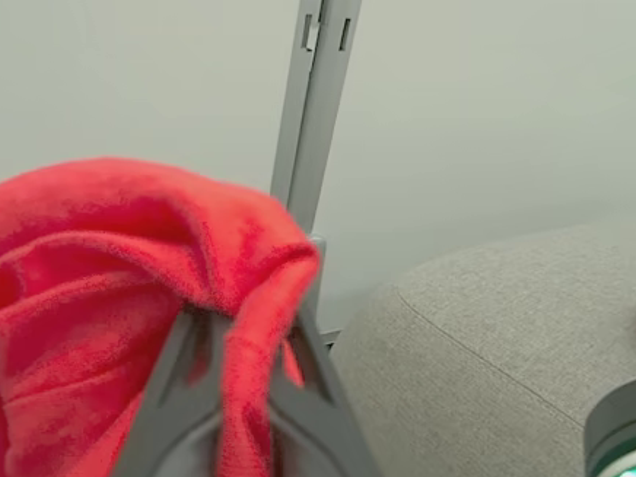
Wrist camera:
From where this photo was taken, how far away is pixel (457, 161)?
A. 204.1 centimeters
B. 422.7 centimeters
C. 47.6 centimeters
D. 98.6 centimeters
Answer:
D.
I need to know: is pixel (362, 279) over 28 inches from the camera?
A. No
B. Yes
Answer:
B.
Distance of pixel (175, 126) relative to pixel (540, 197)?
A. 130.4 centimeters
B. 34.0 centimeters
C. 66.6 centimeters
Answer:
C.
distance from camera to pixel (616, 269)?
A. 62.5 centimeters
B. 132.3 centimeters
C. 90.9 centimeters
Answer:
A.
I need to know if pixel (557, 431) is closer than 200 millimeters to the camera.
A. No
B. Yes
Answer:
A.
